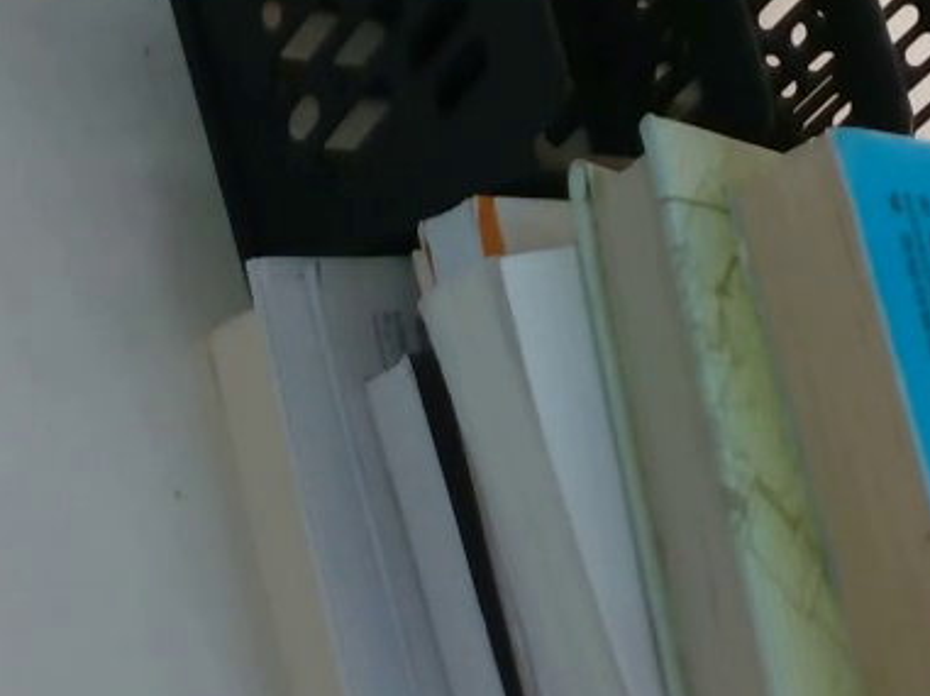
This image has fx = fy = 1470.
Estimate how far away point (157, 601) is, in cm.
32.1
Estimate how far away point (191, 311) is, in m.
0.352
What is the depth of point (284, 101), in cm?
35.9
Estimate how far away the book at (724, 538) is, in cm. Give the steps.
Actual size ≈ 3.2 cm
Endpoints: (646, 554), (814, 521)
Size in the image = √((814 − 646)² + (554 − 521)²) = 171 px
Depth = focal length × actual size / size in the image = 1470 × 3.2 / 171 = 27.5 cm
